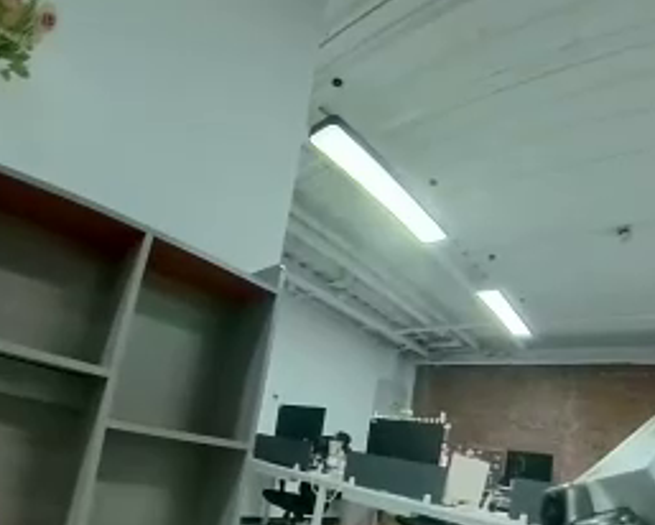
The photo places point (x=572, y=238) at a depth of 3.14 m.
The photo places point (x=271, y=330) at a depth of 0.67 m.
The photo places point (x=324, y=294) at a depth of 4.59 m.
